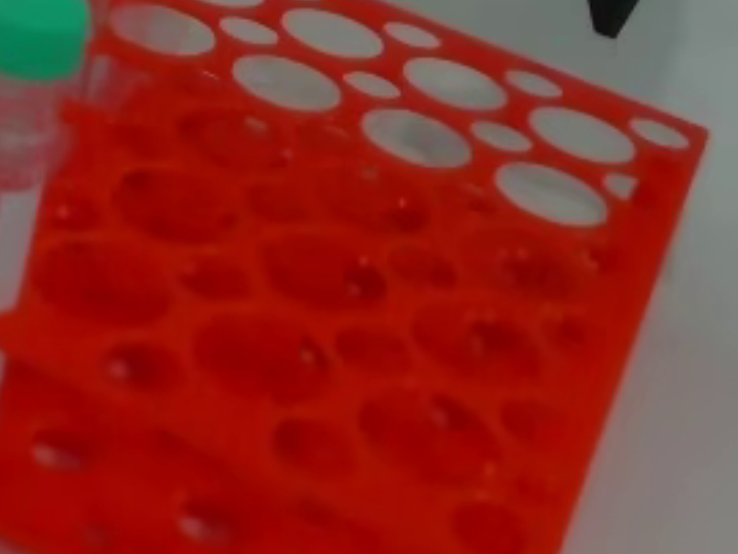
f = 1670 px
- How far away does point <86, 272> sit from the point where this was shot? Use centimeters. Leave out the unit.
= 34.5
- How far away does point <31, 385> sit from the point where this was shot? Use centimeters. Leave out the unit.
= 36.6
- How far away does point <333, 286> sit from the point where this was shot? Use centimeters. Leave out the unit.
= 36.3
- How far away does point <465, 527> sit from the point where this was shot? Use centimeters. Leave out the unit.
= 31.9
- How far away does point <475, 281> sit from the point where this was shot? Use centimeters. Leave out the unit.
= 37.6
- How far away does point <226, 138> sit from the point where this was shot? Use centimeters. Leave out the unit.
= 39.9
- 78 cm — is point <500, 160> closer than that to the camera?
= yes
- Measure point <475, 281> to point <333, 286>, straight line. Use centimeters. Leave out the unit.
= 3.4
